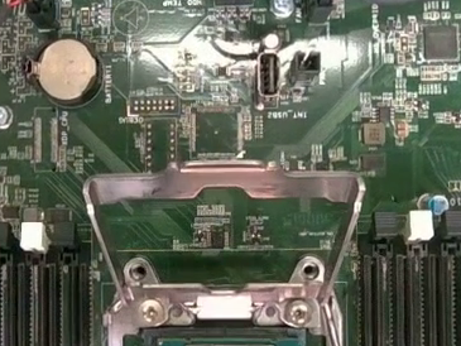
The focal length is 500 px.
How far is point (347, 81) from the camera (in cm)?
16.4
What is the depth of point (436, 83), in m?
0.163
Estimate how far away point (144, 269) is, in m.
0.164
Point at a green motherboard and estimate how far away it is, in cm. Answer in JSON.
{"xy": [460, 100], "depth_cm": 16.2}
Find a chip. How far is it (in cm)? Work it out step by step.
Location: (440, 38)
Opposite edges: (423, 42), (457, 42)
Span in pixels = 457 - 423 = 34 px
True span ≈ 1.1 cm
Distance = focal length * true span / span in pixels = 500 * 1.1 / 34 = 16.2 cm
